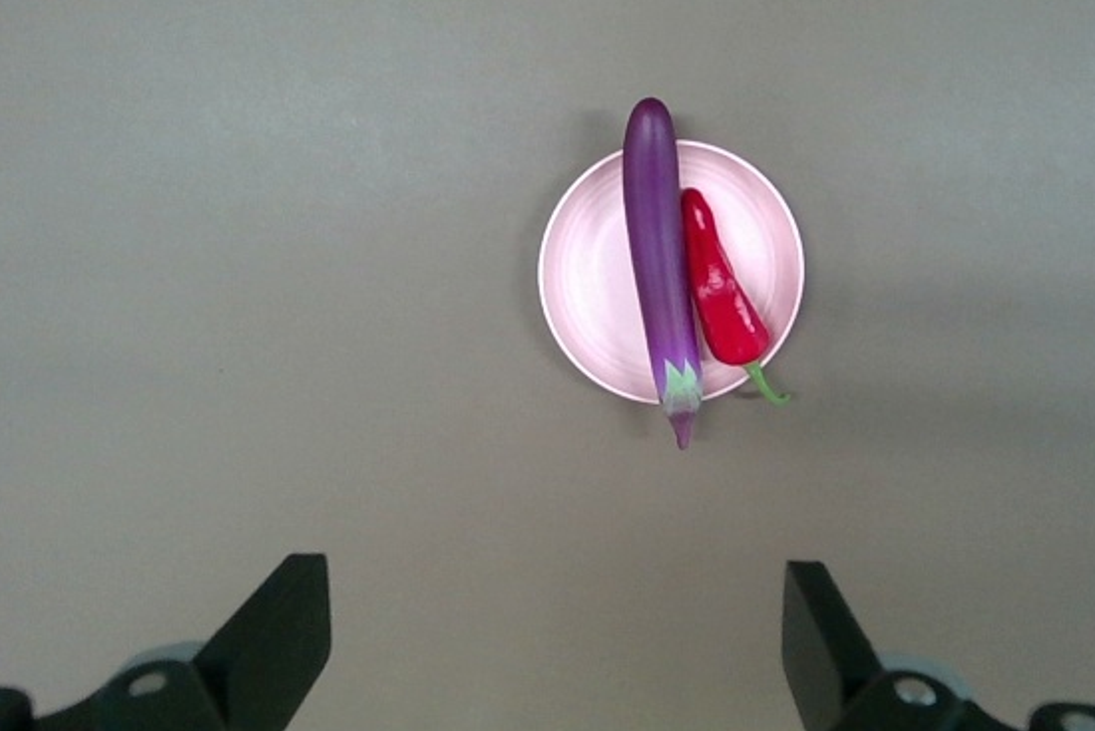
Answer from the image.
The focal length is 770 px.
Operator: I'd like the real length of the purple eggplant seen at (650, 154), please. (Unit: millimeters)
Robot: I make the purple eggplant seen at (650, 154) about 253 mm.
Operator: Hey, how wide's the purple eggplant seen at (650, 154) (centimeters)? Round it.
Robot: I'd say 4 cm.
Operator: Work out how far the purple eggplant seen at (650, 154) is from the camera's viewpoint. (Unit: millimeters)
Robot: I'd estimate 525 mm.
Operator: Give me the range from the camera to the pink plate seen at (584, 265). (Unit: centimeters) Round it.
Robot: It's roughly 59 cm from the lens.
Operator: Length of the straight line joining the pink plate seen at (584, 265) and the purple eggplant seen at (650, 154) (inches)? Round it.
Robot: Close to 4 in.
